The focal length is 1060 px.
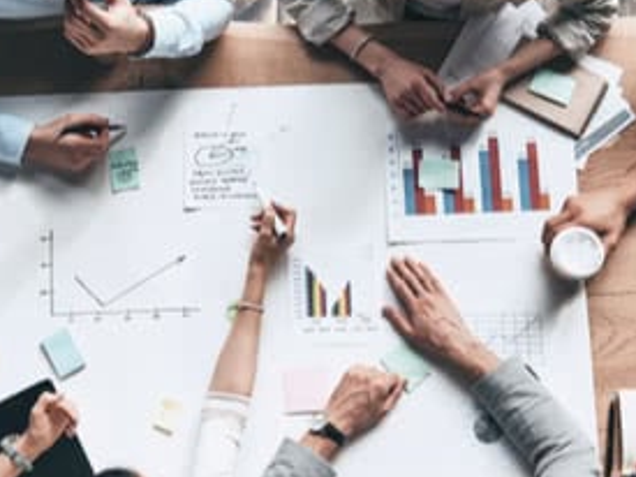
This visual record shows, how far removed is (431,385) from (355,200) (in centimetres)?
33

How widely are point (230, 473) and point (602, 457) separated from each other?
23.3 inches

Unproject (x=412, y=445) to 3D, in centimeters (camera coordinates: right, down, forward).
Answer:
(15, 33, 170)

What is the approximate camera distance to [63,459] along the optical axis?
5.53ft

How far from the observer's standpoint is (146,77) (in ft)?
5.98

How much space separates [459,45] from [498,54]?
0.24ft

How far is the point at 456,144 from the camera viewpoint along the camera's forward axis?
1.82 meters

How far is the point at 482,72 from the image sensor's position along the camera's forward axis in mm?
1844

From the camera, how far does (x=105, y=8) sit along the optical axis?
5.53 feet

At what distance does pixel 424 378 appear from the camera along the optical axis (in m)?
1.72

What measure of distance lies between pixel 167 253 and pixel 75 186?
0.20m

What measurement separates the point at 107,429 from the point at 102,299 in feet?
0.69

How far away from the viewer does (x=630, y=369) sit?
173 centimetres

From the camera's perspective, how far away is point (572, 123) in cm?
181

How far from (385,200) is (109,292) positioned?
484 mm

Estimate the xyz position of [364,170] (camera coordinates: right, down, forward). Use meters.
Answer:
(0.08, -0.12, 1.80)

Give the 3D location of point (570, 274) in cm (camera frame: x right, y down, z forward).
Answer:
(40, 6, 170)

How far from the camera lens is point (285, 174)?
179 cm
